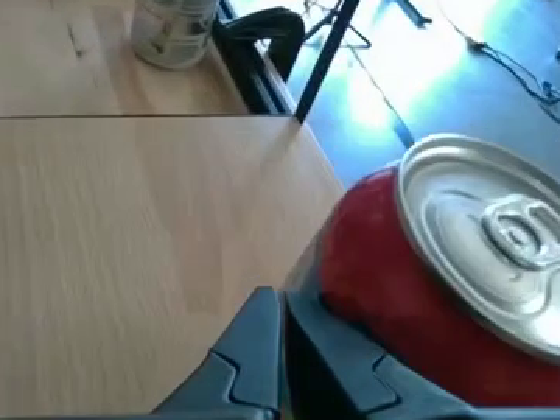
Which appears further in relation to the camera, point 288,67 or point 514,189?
point 288,67

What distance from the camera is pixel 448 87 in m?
2.498

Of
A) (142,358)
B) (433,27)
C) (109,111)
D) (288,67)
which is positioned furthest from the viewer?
(433,27)

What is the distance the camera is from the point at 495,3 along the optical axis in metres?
3.527

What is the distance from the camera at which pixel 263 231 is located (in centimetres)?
24.7

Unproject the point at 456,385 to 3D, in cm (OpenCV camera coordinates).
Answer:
(3.0, 3.0, 8.8)

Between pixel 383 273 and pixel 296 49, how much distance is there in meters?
0.371

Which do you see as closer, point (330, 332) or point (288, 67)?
point (330, 332)

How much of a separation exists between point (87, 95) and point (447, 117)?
85.57 inches

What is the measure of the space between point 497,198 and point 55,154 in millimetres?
192

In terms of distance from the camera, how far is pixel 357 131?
1.970 meters

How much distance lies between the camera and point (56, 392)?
0.166 metres

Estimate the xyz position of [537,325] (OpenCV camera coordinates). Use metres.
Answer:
(0.044, 0.020, 0.090)

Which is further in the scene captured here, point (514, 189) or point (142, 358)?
point (142, 358)

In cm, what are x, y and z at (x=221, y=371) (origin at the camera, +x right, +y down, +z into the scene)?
(-0.8, 2.2, 6.7)

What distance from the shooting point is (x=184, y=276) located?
214 mm

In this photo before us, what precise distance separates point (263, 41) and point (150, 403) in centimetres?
31.4

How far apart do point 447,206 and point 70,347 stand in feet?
0.465

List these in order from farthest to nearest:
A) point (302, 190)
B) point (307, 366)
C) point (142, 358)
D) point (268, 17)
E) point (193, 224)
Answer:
point (268, 17) > point (302, 190) > point (193, 224) > point (142, 358) > point (307, 366)

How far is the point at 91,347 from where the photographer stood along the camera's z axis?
0.180 metres

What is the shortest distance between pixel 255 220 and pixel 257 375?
0.185m

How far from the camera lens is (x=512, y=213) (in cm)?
10.3

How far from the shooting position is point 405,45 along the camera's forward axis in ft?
8.649
